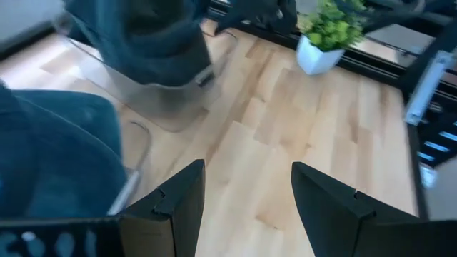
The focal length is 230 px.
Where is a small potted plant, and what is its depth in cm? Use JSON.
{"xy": [330, 28], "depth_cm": 42.8}
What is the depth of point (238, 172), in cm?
35.3
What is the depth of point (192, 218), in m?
0.081
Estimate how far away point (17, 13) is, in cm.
48.2
